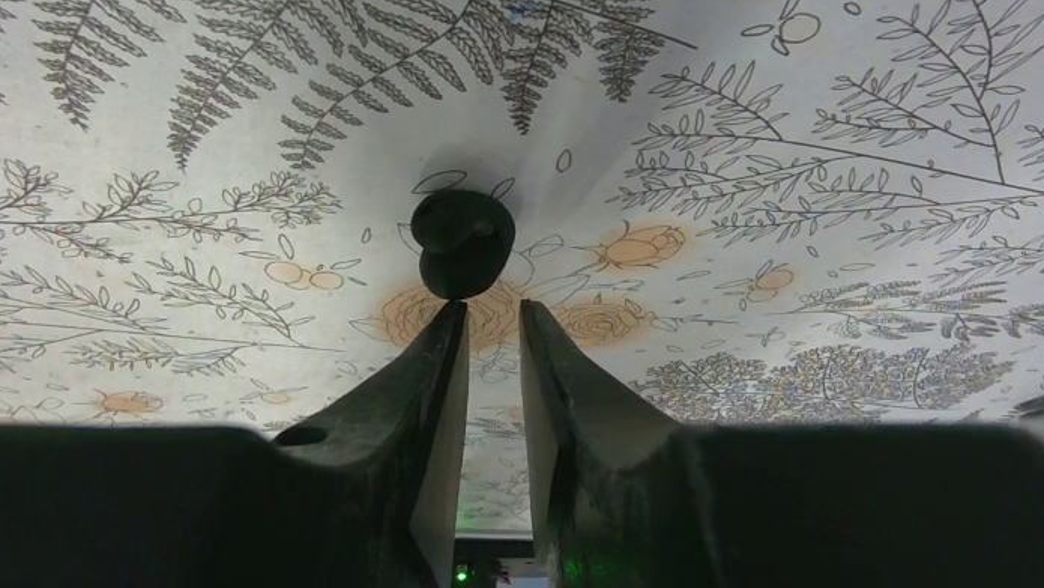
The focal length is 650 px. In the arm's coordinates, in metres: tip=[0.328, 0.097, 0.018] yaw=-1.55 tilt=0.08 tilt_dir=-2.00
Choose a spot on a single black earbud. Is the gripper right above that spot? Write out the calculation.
Single black earbud: at (460, 242)
Spot straight below the gripper: (489, 258)
Gap right in the image ~ -0.007 m
Gap up in the image ~ 0.017 m
Image right, in the arm's axes = (cos(yaw), sin(yaw)) = (cos(-1.55), sin(-1.55)) = (0.021, -1.000)
Image up, in the arm's axes = (-sin(yaw), cos(yaw)) = (1.000, 0.021)
Move = gap right * image right + gap up * image up = -0.007 * (0.021, -1.000) + 0.017 * (1.000, 0.021) = (0.017, 0.007) m
Target = tip + move = (0.328, 0.097) + (0.017, 0.007) = (0.345, 0.104) m
Distance to move = sqrt(0.017**2 + 0.007**2) = 0.018 m
Lined up (within 0.02 m)? 0.018 < 0.02, so yes
